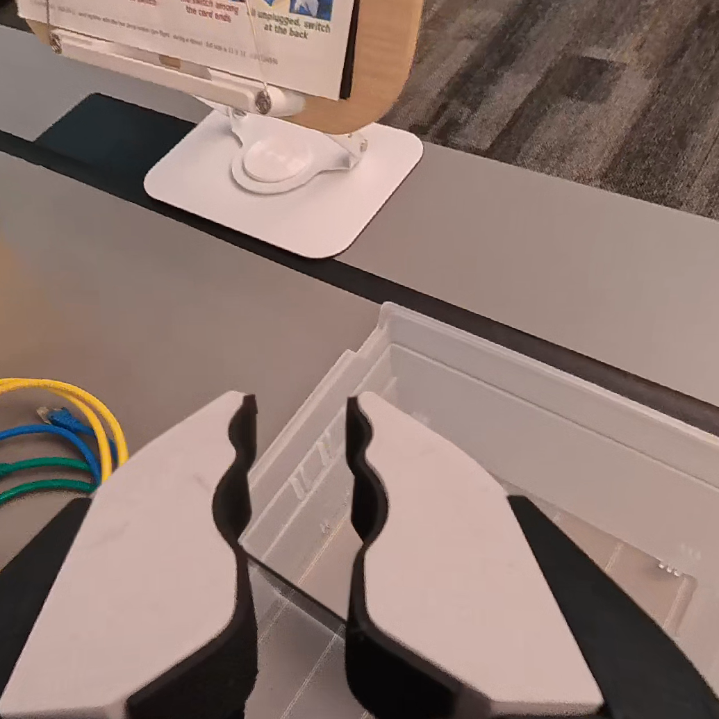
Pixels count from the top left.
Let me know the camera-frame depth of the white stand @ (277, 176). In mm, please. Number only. 514
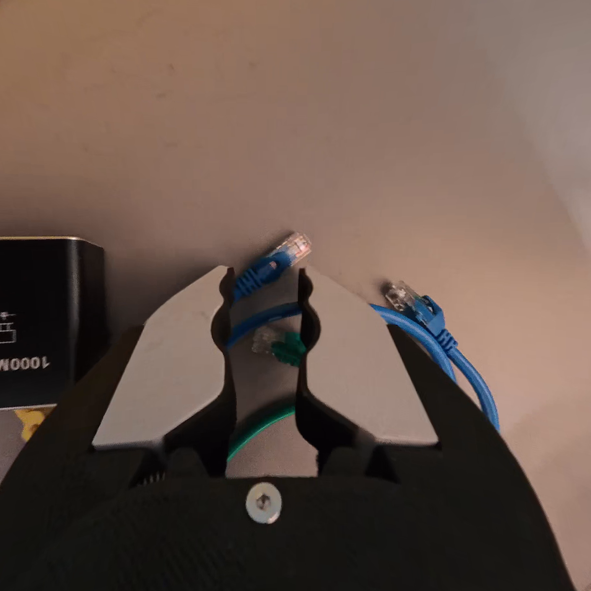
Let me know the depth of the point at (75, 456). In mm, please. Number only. 58
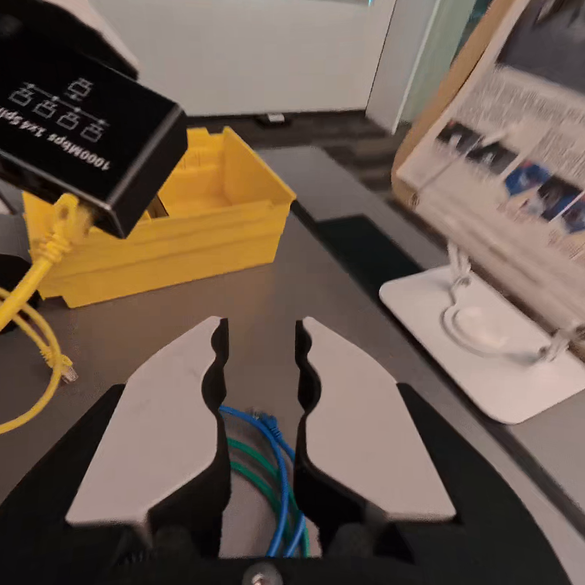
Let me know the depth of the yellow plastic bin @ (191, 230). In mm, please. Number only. 392
